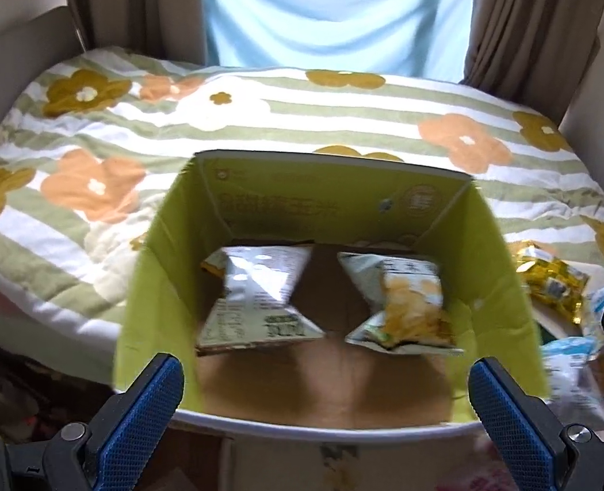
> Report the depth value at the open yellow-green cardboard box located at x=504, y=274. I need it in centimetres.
28.8
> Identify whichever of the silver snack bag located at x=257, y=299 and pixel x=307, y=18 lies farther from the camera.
pixel x=307, y=18
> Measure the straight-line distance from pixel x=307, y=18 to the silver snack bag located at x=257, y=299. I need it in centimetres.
129.8
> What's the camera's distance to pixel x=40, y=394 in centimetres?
82.8
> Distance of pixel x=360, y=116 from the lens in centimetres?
100.0
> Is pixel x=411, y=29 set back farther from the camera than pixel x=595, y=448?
Yes.
